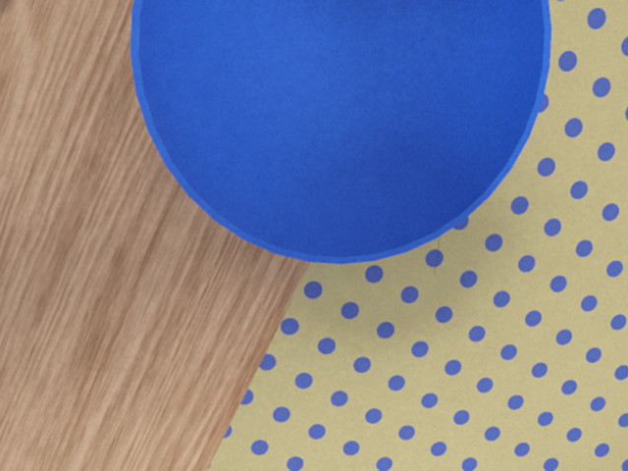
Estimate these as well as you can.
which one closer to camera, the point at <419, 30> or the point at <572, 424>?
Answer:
The point at <419, 30>
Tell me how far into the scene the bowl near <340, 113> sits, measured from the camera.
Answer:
243 mm
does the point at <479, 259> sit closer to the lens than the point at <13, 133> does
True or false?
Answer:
False
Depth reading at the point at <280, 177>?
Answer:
239 mm
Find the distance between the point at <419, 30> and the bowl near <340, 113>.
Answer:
51 mm
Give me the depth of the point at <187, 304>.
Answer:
259 mm
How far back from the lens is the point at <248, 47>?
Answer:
230 mm
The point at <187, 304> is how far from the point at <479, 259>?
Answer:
153 mm
